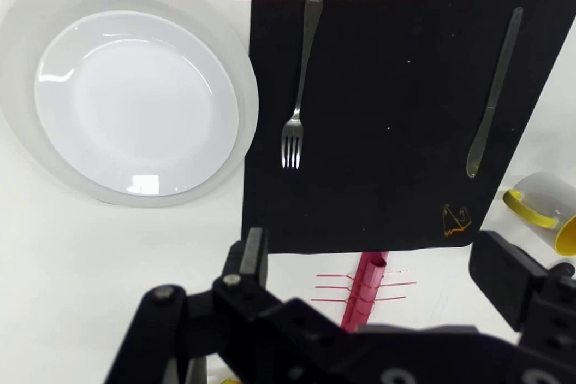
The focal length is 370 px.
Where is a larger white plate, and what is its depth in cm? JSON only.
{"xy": [248, 110], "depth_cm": 39.7}
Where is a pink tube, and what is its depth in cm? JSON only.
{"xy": [367, 289], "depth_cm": 58.1}
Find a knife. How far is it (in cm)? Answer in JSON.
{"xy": [488, 110], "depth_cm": 47.2}
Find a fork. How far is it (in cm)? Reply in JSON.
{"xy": [292, 128], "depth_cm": 43.5}
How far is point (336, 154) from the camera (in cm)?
46.5
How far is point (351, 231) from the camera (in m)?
0.537
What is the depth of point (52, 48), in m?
0.338
